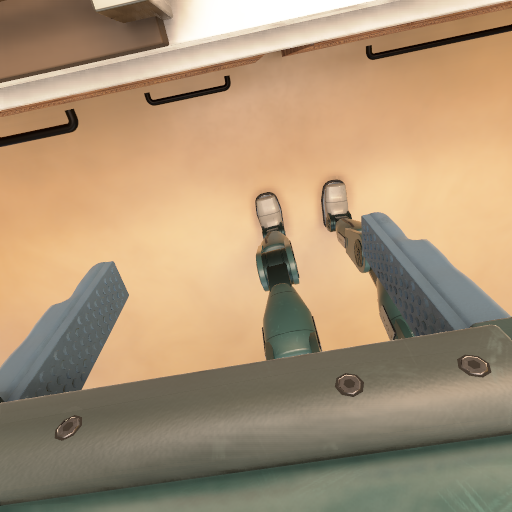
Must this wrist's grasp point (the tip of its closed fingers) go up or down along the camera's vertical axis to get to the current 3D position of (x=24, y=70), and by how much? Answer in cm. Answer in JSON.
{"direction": "up", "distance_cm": 16.6}

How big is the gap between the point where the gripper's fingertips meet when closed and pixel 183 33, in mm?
271

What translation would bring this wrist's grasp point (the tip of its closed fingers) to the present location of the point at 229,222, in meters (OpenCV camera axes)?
(-0.099, -0.135, 1.194)

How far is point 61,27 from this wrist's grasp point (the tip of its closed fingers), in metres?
0.283

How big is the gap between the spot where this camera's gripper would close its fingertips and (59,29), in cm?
28.3

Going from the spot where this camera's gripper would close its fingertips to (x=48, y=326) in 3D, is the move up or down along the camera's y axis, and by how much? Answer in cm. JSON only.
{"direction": "down", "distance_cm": 2.3}

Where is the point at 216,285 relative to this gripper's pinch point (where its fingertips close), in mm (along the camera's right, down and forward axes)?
(-168, 130, 1338)

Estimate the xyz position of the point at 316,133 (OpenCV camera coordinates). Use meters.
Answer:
(0.215, -0.435, 1.192)

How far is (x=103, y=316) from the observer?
0.134 m

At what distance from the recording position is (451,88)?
113.4 centimetres

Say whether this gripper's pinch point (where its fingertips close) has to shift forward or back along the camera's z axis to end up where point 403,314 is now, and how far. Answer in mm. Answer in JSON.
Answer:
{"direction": "back", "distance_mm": 41}

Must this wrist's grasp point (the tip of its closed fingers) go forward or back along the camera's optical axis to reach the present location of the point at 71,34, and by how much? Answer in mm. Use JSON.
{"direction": "forward", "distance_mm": 135}

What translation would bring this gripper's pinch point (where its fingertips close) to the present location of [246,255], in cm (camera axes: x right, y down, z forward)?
(-3.3, -0.3, 126.9)

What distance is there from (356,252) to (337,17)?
60.6 cm

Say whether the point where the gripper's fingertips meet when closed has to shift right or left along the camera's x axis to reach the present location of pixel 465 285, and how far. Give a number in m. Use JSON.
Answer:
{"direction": "right", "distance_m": 0.065}

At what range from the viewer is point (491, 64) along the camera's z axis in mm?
1103

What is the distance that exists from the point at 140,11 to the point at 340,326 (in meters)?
1.550

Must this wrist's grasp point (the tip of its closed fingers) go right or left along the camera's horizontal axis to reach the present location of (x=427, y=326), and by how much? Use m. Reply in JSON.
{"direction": "right", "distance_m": 0.056}

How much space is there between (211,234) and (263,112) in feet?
1.654

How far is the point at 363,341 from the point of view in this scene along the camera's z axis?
167.7 centimetres
